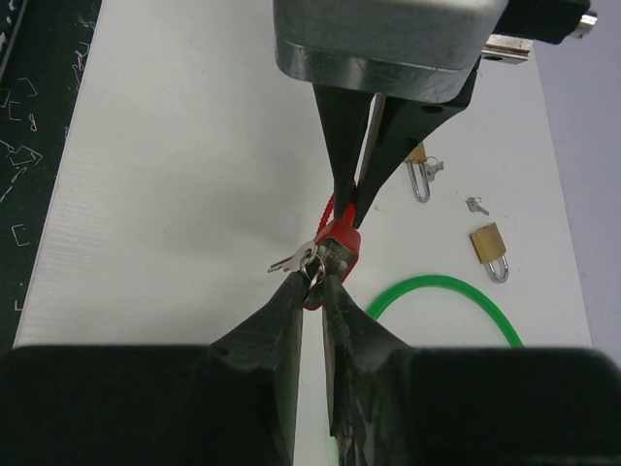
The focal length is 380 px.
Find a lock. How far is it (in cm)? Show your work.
Position in the image: (488, 243)
Opposite edges: (481, 227), (504, 282)
Span in the image = √((504 − 481)² + (282 − 227)²) = 60 px
Physical span ≈ 7.5 cm
Distance from the camera = focal length × physical span ÷ span in the image = 380 × 7.5 ÷ 60 = 47.5 cm
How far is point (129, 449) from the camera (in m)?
0.029
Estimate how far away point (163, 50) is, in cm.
29.7
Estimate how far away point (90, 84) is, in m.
0.260
